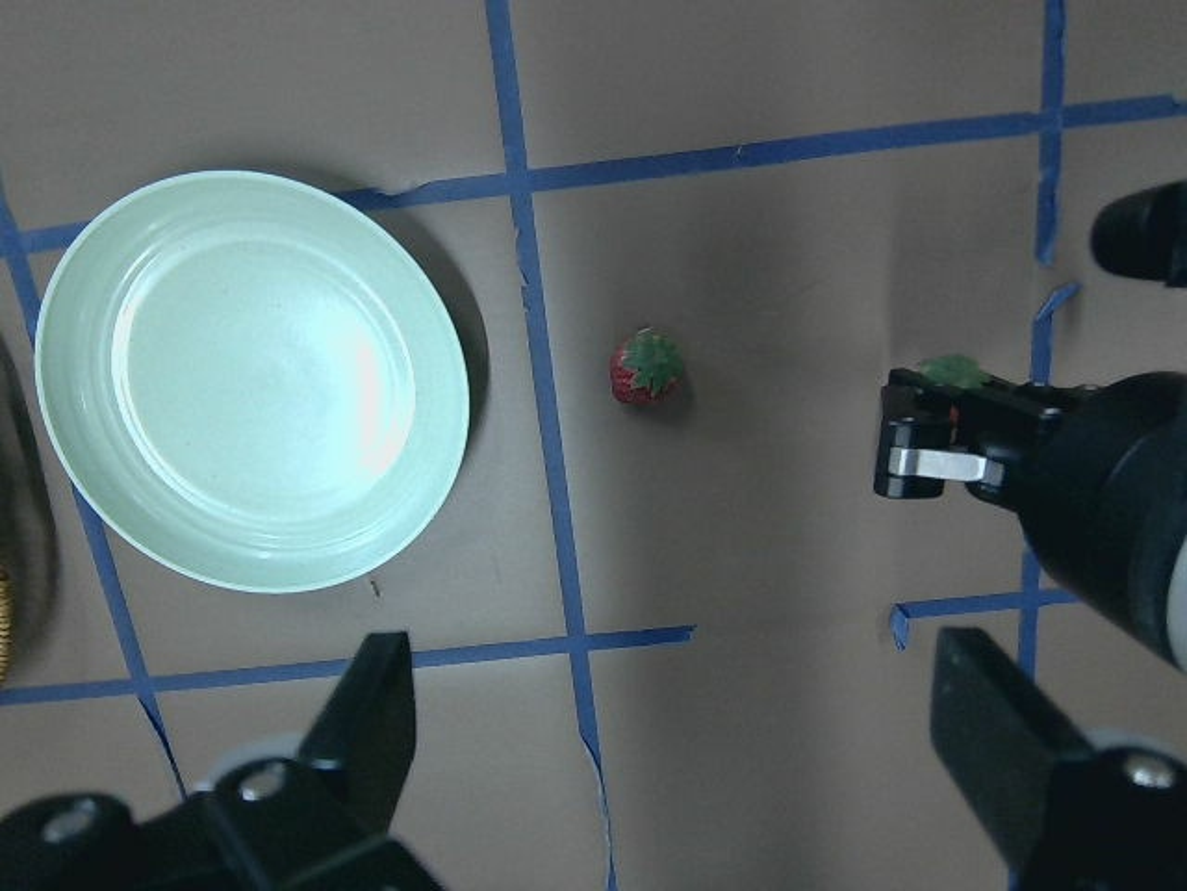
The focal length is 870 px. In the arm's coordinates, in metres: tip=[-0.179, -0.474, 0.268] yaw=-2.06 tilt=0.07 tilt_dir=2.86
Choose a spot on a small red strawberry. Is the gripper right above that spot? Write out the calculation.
Small red strawberry: pixel (644, 366)
Spot straight below the gripper: (638, 386)
Offset right in the picture ≈ 0.002 m
Offset up in the picture ≈ 0.008 m
Picture right, in the arm's axes = (cos(yaw), sin(yaw)) = (cos(-2.06), sin(-2.06)) = (-0.470, -0.883)
Picture up, in the arm's axes = (-sin(yaw), cos(yaw)) = (0.883, -0.470)
Move = offset right · picture right + offset up · picture up = 0.002 · (-0.470, -0.883) + 0.008 · (0.883, -0.470) = (0.006, -0.006) m
Goal = tip + move = (-0.179, -0.474) + (0.006, -0.006) = (-0.173, -0.480) m
Length of the move = √(0.006² + (-0.006)²) = 0.008 m
Lined up (within 0.02 m)? 0.008 < 0.02, so yes
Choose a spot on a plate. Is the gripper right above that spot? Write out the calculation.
Plate: pixel (253, 394)
Spot straight below the gripper: (638, 386)
Offset right in the picture ≈ -0.183 m
Offset up in the picture ≈ -0.007 m
Picture right, in the arm's axes = (cos(yaw), sin(yaw)) = (cos(-2.06), sin(-2.06)) = (-0.470, -0.883)
Picture up, in the arm's axes = (-sin(yaw), cos(yaw)) = (0.883, -0.470)
Move = offset right · picture right + offset up · picture up = -0.183 · (-0.470, -0.883) + (-0.007) · (0.883, -0.470) = (0.080, 0.165) m
Goal = tip + move = (-0.179, -0.474) + (0.080, 0.165) = (-0.099, -0.309) m
Length of the move = √(0.080² + 0.165²) = 0.183 m
Lined up (within 0.02 m)? 0.183 ≥ 0.02, so no
